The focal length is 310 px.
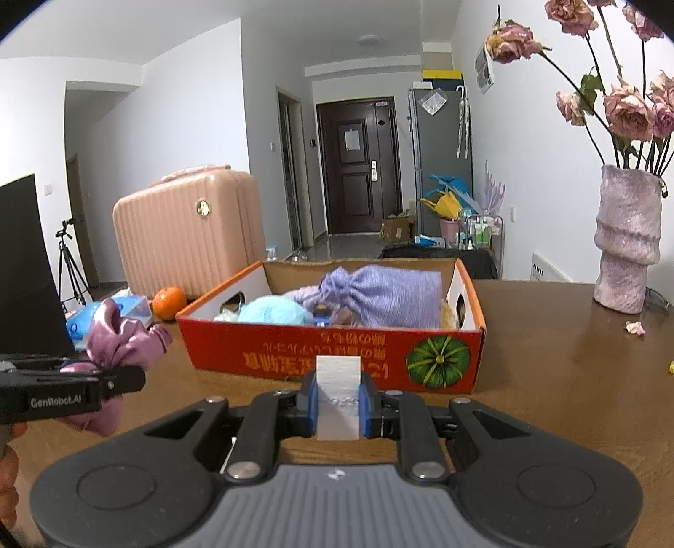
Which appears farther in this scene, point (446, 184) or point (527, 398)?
point (446, 184)

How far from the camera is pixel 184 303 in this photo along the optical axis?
0.506m

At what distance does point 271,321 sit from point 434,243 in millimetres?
2607

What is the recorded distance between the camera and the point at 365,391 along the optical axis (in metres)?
0.109

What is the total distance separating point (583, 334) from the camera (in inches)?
13.16

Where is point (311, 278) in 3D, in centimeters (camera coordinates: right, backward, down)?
(-4.3, -51.2, -4.2)

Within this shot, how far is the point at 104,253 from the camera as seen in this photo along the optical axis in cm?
332.2

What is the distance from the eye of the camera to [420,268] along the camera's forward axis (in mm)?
459

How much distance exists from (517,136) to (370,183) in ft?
10.897

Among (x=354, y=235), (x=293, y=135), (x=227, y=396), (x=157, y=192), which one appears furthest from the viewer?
(x=354, y=235)

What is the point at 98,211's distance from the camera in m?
3.066

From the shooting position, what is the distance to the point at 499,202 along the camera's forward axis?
5.870 feet

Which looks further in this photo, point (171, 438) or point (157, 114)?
point (157, 114)

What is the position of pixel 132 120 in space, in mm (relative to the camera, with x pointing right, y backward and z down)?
(-2290, -2487, -2054)

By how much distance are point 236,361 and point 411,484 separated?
30.3 centimetres

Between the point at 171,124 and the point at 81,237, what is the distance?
2.175 m

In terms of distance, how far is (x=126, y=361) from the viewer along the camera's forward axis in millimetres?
189

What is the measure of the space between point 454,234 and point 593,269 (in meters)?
1.682

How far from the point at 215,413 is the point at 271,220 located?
126.33 inches

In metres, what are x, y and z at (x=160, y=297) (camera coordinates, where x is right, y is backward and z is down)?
(-0.306, -0.480, -0.012)

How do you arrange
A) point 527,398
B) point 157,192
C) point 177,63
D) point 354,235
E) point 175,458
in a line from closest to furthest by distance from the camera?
1. point 175,458
2. point 527,398
3. point 157,192
4. point 177,63
5. point 354,235

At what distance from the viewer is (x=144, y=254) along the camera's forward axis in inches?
21.02

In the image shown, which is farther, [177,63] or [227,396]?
[177,63]
